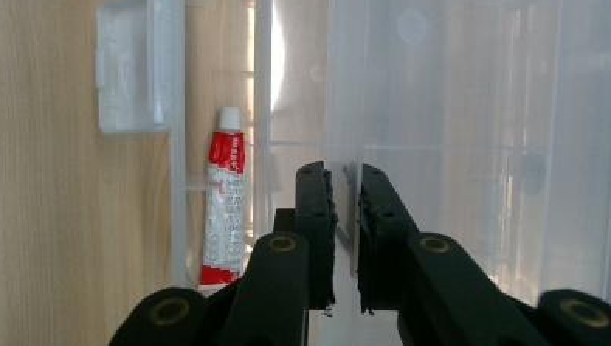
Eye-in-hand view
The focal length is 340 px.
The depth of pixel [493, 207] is 8 in.
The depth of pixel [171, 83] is 6 in.
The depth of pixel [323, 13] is 11 in.
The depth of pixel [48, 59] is 8 in.
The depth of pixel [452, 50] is 8 in.
